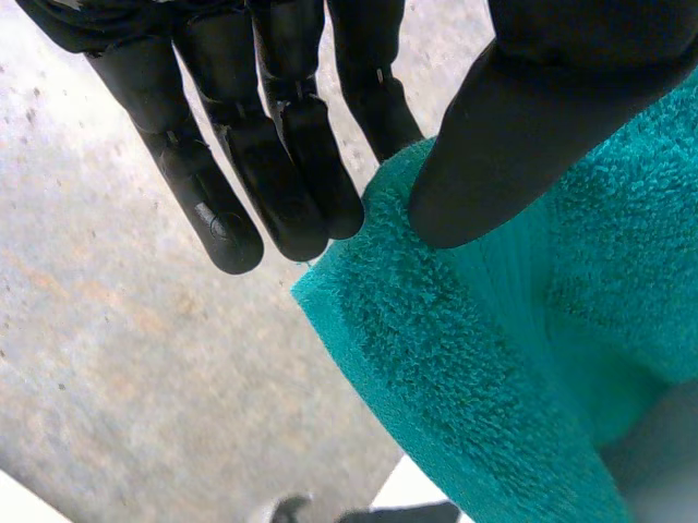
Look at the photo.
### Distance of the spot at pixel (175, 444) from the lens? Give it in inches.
Roughly 24 in.

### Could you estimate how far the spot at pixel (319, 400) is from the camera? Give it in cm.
Roughly 66 cm.

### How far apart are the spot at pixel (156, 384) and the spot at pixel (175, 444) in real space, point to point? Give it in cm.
Roughly 9 cm.

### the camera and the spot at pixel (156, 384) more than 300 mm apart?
Yep.

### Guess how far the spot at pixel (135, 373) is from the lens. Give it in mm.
Roughly 622 mm.

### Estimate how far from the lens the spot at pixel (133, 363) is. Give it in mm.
Roughly 623 mm.

